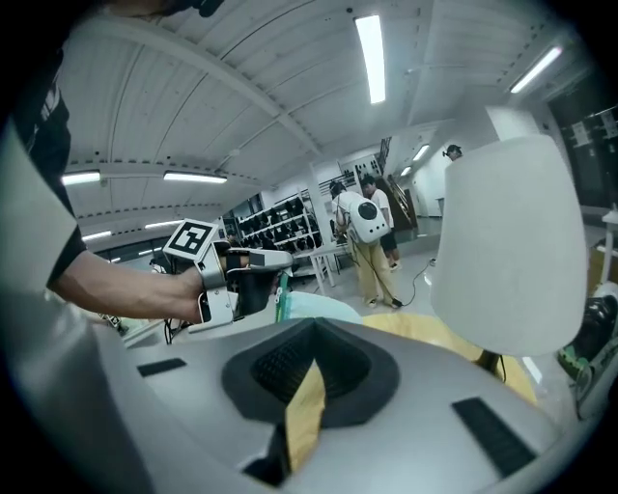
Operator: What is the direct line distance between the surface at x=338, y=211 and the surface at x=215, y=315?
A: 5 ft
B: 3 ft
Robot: A
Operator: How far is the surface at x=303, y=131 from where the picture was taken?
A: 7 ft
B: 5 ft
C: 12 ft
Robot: A
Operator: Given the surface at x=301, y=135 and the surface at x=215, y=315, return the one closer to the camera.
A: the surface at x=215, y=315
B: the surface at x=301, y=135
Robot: A
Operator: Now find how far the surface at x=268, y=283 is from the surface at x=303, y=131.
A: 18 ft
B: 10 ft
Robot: B
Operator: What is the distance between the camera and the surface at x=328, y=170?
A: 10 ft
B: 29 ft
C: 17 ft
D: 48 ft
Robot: B
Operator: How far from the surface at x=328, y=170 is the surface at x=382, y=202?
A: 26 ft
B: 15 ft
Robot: A
